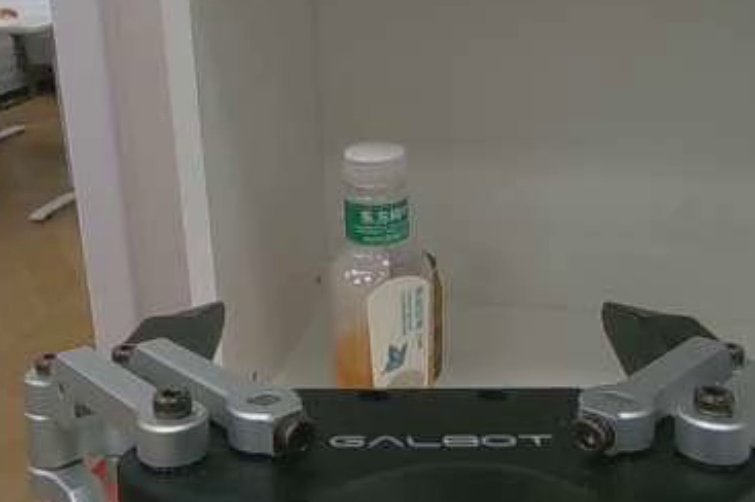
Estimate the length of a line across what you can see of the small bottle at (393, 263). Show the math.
Physical size: about 6.3 cm
Endpoints: (331, 267), (429, 262)
Apparent size = sqrt((429 - 331)^2 + (267 - 262)^2) = 98 px
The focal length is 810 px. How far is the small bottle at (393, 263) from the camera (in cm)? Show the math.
Distance from the camera = focal length * physical size / apparent size = 810 * 6.3 / 98 = 52.1 cm
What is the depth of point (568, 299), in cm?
71.1
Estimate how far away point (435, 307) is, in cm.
53.6
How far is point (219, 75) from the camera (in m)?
0.502
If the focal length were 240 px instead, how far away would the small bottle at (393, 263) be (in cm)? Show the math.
Distance from the camera = focal length * physical size / apparent size = 240 * 6.3 / 98 = 15.4 cm
